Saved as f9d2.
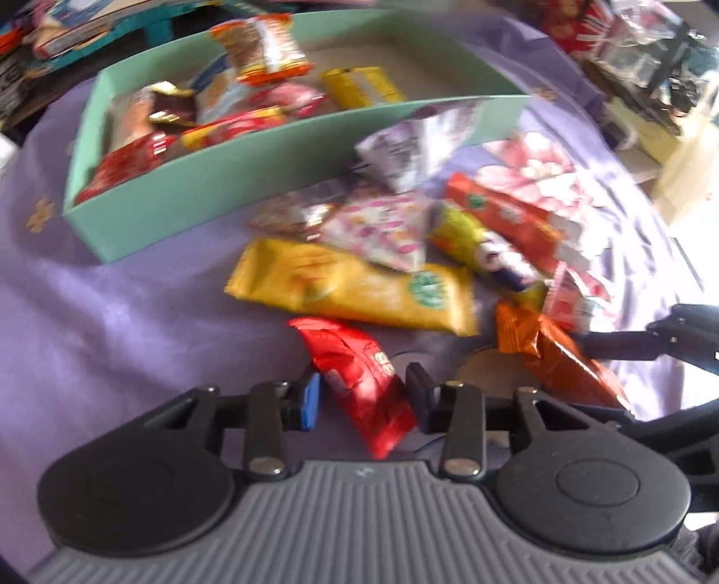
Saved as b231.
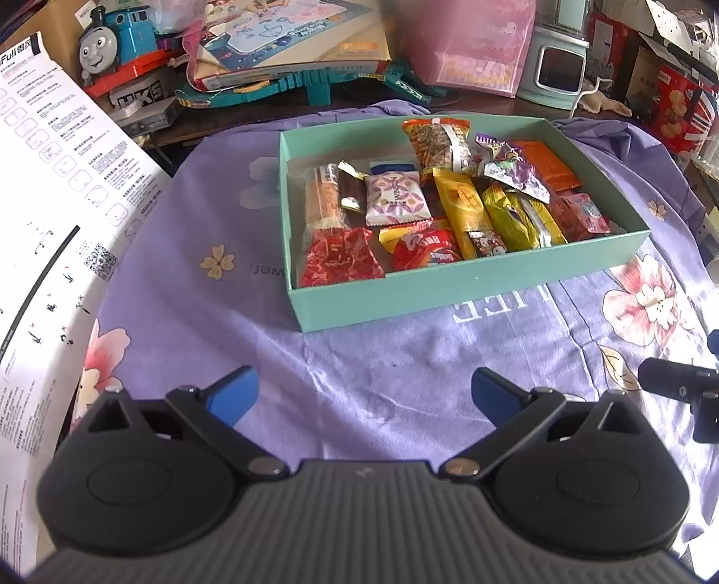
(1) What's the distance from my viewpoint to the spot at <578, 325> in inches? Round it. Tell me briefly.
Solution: 10 in.
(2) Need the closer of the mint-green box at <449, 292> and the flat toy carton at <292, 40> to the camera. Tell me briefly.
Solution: The mint-green box is nearer.
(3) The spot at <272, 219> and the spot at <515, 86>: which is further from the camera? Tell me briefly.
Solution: Probably the spot at <515, 86>.
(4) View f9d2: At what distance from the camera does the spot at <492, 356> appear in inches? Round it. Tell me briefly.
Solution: Close to 7 in.
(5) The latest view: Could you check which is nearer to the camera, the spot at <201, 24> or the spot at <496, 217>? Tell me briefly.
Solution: Looks like the spot at <496, 217>.
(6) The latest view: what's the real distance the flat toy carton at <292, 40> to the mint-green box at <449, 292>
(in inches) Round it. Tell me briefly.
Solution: I get 18 in.
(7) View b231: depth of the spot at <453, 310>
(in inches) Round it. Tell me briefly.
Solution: 11 in from the camera.
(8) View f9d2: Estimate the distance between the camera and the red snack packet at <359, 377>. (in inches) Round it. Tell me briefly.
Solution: Maybe 5 in.
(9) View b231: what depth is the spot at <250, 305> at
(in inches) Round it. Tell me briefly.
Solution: Close to 11 in.
